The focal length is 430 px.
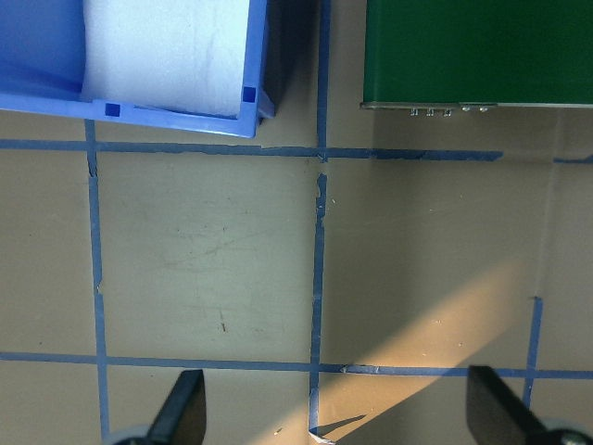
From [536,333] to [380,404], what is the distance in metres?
0.19

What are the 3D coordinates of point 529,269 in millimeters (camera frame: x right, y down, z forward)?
(248, 49, 462)

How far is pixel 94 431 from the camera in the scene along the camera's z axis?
503mm

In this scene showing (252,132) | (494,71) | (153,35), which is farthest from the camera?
(153,35)

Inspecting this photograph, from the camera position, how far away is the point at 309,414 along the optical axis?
0.49 m

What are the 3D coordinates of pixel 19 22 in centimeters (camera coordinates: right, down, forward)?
(-21.3, -15.4, 32.6)

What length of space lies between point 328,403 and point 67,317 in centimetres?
31.0

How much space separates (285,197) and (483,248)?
0.22 m

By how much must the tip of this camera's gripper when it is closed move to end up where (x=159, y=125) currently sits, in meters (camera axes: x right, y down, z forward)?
(-0.110, -0.126, 0.140)

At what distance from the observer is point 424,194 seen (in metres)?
0.45

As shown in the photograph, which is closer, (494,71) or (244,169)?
(494,71)

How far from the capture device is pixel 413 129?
1.441 ft

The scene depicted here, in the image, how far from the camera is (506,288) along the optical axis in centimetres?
46.6

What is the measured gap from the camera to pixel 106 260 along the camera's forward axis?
46.8cm

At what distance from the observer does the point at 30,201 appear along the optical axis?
1.504 feet

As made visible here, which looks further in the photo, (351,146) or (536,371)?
(536,371)

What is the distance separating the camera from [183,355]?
0.48 metres

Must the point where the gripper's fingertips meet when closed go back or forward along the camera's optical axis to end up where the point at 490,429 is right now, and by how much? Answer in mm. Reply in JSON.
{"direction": "back", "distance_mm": 34}

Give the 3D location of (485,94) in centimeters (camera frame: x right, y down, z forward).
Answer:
(15.6, -10.9, 36.1)

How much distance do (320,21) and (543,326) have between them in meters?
0.40

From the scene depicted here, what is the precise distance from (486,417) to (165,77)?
1.263 ft

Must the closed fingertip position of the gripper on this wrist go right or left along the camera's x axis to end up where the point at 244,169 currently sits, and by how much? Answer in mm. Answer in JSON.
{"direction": "left", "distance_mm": 70}

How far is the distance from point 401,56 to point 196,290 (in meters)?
0.31

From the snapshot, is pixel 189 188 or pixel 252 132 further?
pixel 189 188

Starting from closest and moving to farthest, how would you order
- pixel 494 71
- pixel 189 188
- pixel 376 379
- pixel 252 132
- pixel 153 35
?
pixel 252 132, pixel 494 71, pixel 153 35, pixel 189 188, pixel 376 379

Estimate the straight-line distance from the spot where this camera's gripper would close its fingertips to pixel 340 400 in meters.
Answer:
0.36

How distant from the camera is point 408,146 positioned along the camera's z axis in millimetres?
442
